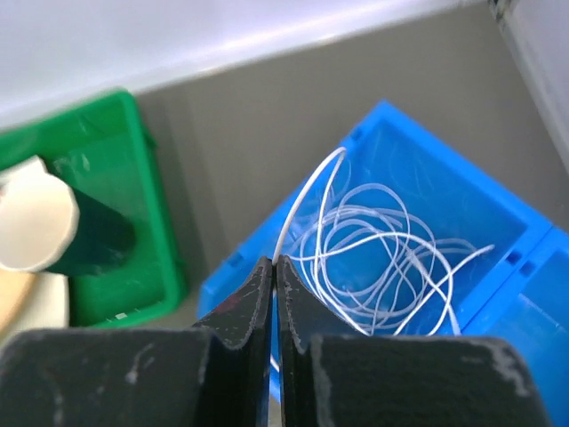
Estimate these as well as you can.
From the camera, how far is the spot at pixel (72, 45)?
~15.6 inches

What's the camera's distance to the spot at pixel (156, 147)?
~16.4 inches

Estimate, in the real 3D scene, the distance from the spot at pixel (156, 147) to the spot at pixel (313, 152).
~7.4 inches

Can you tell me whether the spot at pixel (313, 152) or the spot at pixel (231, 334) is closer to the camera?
The spot at pixel (231, 334)

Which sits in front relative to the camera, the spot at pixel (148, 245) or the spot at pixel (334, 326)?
The spot at pixel (334, 326)

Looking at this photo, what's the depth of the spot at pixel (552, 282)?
~10.7 inches

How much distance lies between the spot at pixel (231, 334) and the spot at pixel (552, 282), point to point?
~11.9 inches

